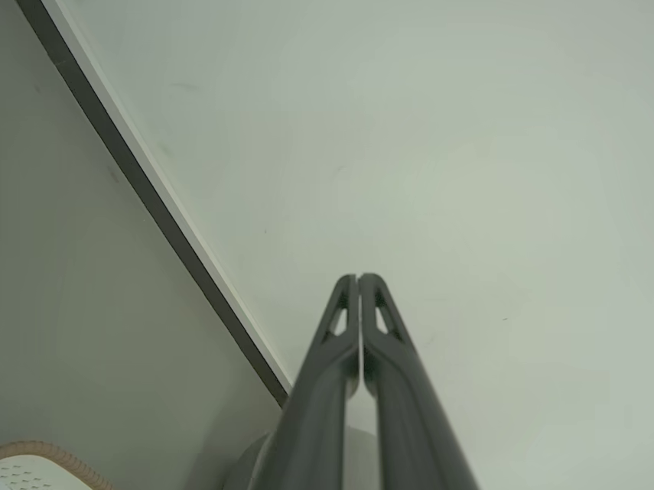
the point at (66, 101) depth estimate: 622mm
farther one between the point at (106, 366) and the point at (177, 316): the point at (177, 316)
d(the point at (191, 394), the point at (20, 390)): 303mm
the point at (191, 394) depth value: 714mm
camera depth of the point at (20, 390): 457mm
